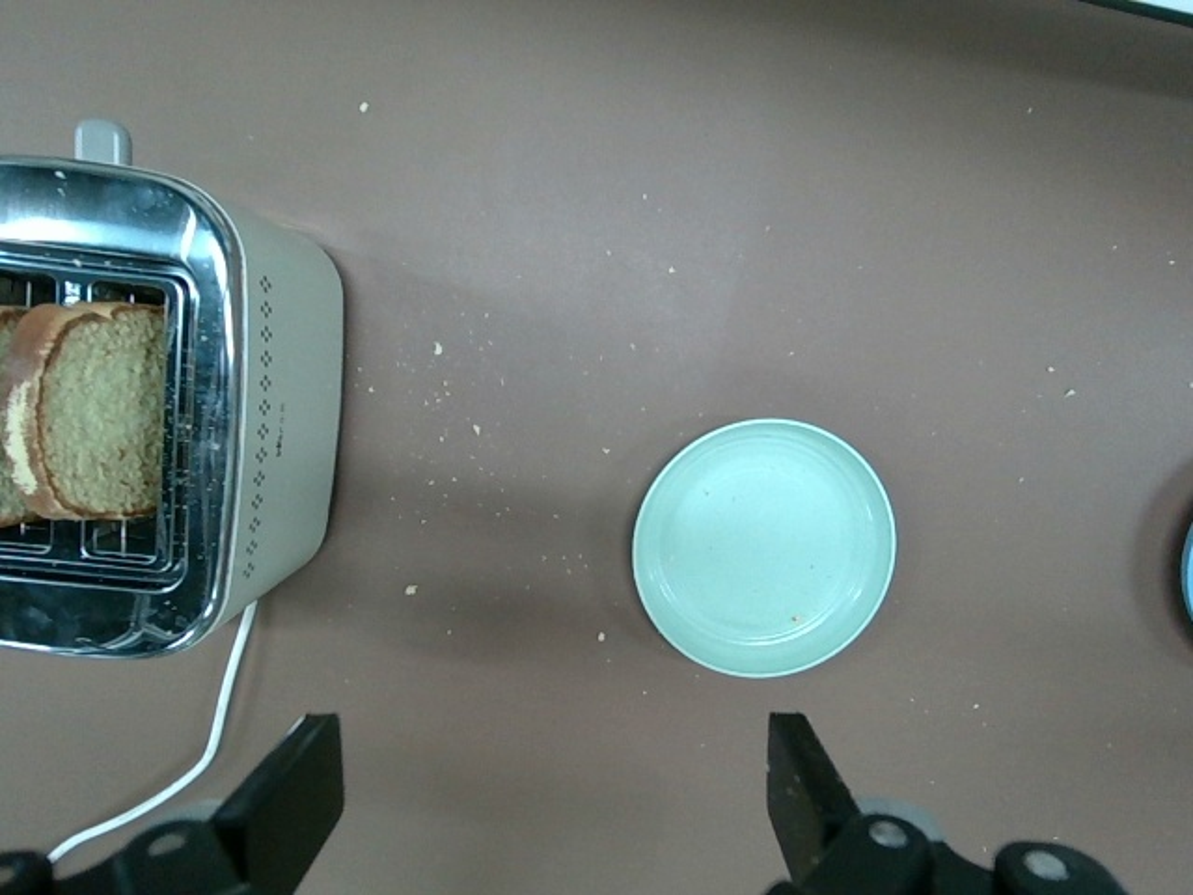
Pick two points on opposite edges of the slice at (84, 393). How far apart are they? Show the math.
Physical span ≈ 10.0 cm
Edge pixels: (84, 302), (84, 517)
Span in pixels = 517 − 302 = 215 px
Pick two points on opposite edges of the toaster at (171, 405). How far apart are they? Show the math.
Physical span ≈ 23.8 cm
Edge pixels: (171, 178), (171, 651)
Span in pixels = 651 − 178 = 473 px
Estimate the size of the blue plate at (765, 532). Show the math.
Physical span ≈ 19.9 cm
Edge pixels: (632, 548), (895, 548)
Span in pixels = 895 − 632 = 263 px
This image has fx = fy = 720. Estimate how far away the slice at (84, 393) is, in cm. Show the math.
Distance from the camera = focal length × physical span / span in pixels = 720 × 10.0 / 215 = 33.5 cm
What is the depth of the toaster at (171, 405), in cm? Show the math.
Distance from the camera = focal length × physical span / span in pixels = 720 × 23.8 / 473 = 36.2 cm
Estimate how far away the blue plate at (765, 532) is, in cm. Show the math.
Distance from the camera = focal length × physical span / span in pixels = 720 × 19.9 / 263 = 54.5 cm
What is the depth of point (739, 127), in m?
0.521
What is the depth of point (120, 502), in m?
0.352
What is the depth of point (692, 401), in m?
0.546
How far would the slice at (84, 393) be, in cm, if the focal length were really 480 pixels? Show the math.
Distance from the camera = focal length × physical span / span in pixels = 480 × 10.0 / 215 = 22.3 cm
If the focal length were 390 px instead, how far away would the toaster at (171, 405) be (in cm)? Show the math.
Distance from the camera = focal length × physical span / span in pixels = 390 × 23.8 / 473 = 19.6 cm
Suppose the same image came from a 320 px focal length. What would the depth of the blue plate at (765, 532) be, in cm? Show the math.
Distance from the camera = focal length × physical span / span in pixels = 320 × 19.9 / 263 = 24.2 cm
